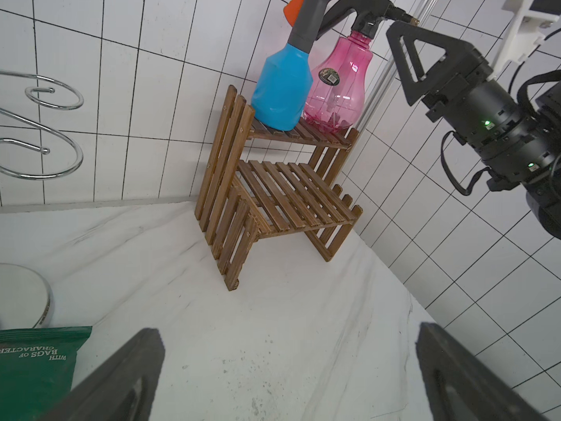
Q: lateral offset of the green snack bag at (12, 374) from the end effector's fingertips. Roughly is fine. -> Left: 27 cm
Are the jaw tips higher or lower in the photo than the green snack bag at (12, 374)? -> Higher
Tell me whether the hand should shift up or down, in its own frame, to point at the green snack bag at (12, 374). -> Down
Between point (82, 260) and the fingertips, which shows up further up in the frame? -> Point (82, 260)
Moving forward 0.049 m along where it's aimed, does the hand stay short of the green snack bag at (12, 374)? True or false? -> True
